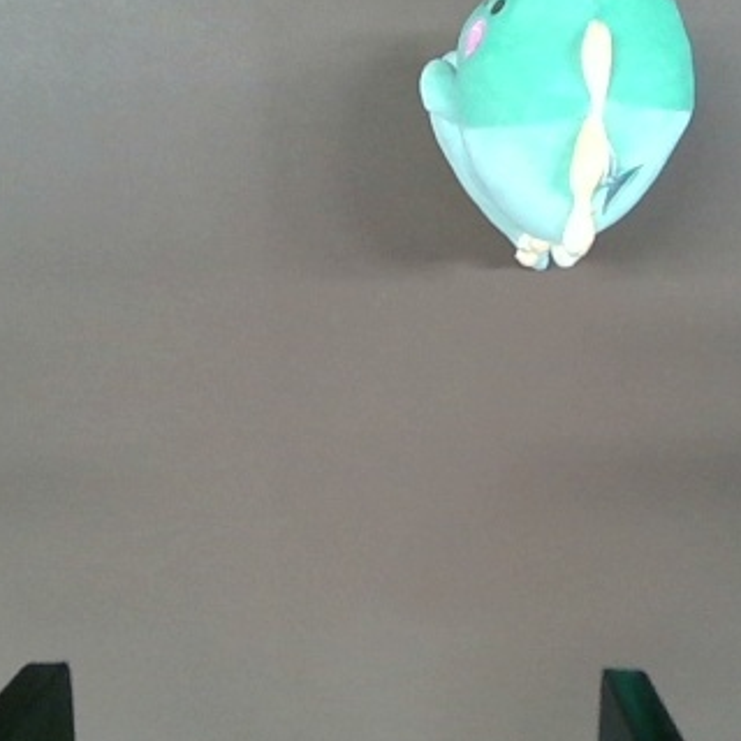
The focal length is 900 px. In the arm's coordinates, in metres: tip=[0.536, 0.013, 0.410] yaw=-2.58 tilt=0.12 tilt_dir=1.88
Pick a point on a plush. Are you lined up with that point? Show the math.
Plush: at (561, 100)
Spot straight below the gripper: (400, 308)
Gap right in the picture ≈ 0.070 m
Gap up in the picture ≈ 0.115 m
Picture right, in the arm's axes = (cos(yaw), sin(yaw)) = (cos(-2.58), sin(-2.58)) = (-0.846, -0.533)
Picture up, in the arm's axes = (-sin(yaw), cos(yaw)) = (0.533, -0.846)
Move = gap right * picture right + gap up * picture up = 0.070 * (-0.846, -0.533) + 0.115 * (0.533, -0.846) = (0.002, -0.135) m
Goal = tip + move = (0.536, 0.013) + (0.002, -0.135) = (0.538, -0.122) m
Distance to move = sqrt(0.002^2 + (-0.135)^2) = 0.135 m
Lined up (within 0.02 m)? 0.135 >= 0.02, so no
